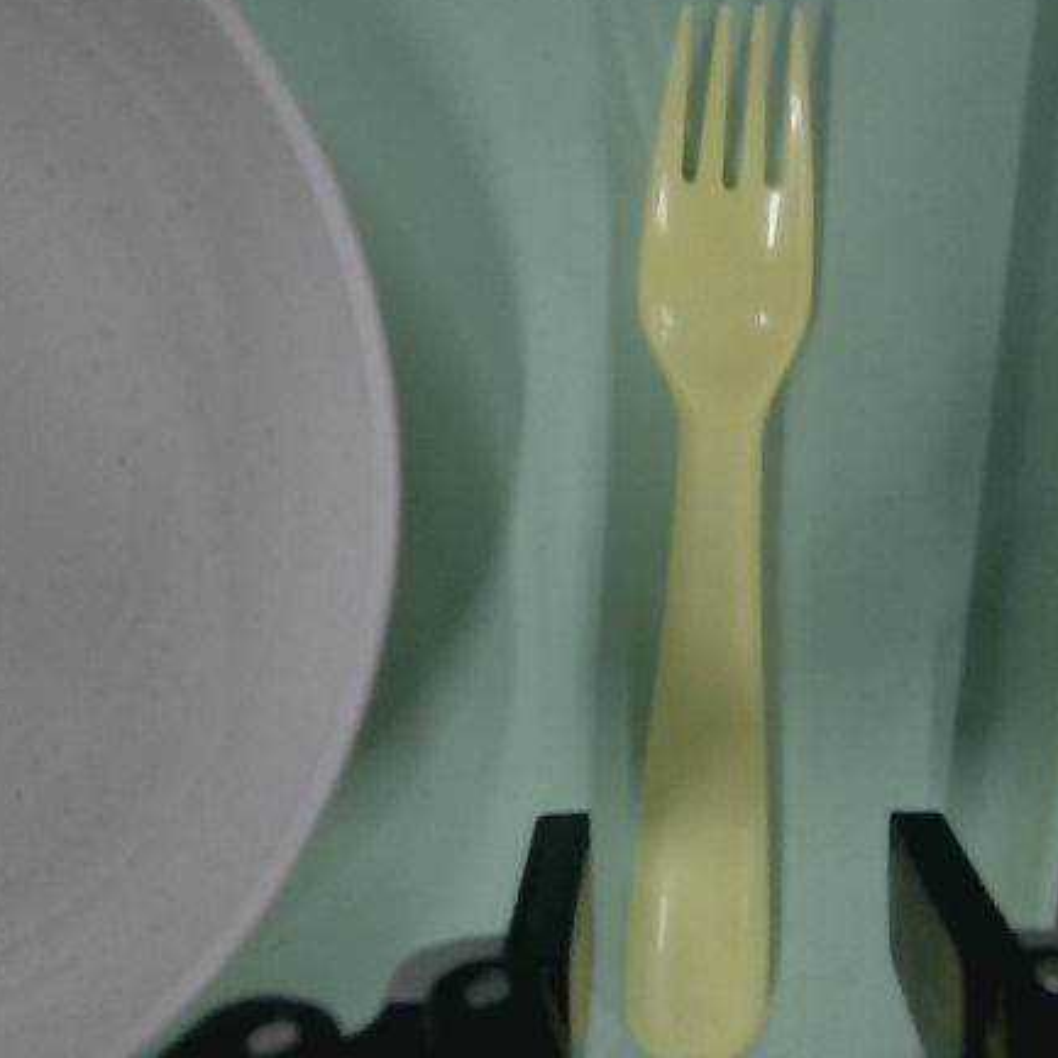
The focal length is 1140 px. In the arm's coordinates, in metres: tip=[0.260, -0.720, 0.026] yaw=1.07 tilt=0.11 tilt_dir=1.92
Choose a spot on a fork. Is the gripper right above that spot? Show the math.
Fork: pixel (729, 233)
Going straight down, the gripper lands at: (725, 845)
Gap right in the picture ~ 0.002 m
Gap up in the picture ~ 0.094 m
Picture right, in the arm's axes = (cos(yaw), sin(yaw)) = (cos(1.07), sin(1.07)) = (0.480, 0.877)
Picture up, in the arm's axes = (-sin(yaw), cos(yaw)) = (-0.877, 0.480)
Move = gap right * picture right + gap up * picture up = 0.002 * (0.480, 0.877) + 0.094 * (-0.877, 0.480) = (-0.081, 0.047) m
New position = tip + move = (0.260, -0.720) + (-0.081, 0.047) = (0.179, -0.673) m
Distance to move = sqrt((-0.081)**2 + 0.047**2) = 0.094 m
Lined up (within 0.02 m)? 0.094 >= 0.02, so no
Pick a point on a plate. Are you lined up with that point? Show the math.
Plate: pixel (138, 448)
Going straight down, the gripper lands at: (725, 845)
Gap right in the picture ~ -0.084 m
Gap up in the picture ~ 0.064 m
Picture right, in the arm's axes = (cos(yaw), sin(yaw)) = (cos(1.07), sin(1.07)) = (0.480, 0.877)
Picture up, in the arm's axes = (-sin(yaw), cos(yaw)) = (-0.877, 0.480)
Move = gap right * picture right + gap up * picture up = -0.084 * (0.480, 0.877) + 0.064 * (-0.877, 0.480) = (-0.096, -0.043) m
New position = tip + move = (0.260, -0.720) + (-0.096, -0.043) = (0.164, -0.763) m
Distance to move = sqrt((-0.096)**2 + (-0.043)**2) = 0.105 m
Lined up (within 0.02 m)? 0.105 >= 0.02, so no
